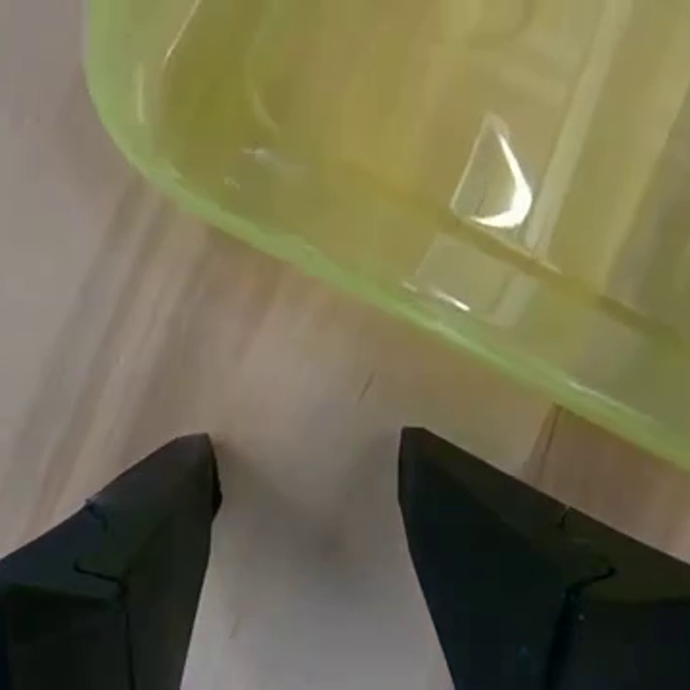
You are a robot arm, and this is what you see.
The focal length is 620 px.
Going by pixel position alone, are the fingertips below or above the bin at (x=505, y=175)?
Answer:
below
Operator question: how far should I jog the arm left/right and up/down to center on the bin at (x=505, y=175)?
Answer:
right by 32 millimeters, up by 47 millimeters
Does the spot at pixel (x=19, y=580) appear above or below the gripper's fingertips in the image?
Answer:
below
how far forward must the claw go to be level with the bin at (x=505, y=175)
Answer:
14 millimeters
